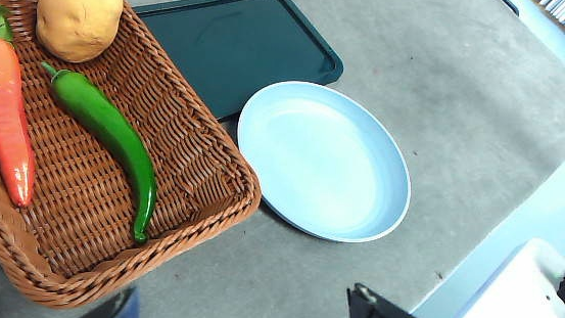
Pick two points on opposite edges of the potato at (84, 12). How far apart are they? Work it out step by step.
Actual span ≈ 6.9 cm
Edges: (37, 12), (122, 12)
Span in pixels = 122 - 37 = 85 px
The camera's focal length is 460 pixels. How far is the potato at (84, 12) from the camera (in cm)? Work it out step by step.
Distance from the camera = focal length · actual span / span in pixels = 460 · 6.9 / 85 = 37.3 cm
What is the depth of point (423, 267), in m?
0.479
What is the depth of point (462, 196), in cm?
55.8
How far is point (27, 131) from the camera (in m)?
0.357
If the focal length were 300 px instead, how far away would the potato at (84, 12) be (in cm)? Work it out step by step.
Distance from the camera = focal length · actual span / span in pixels = 300 · 6.9 / 85 = 24.4 cm
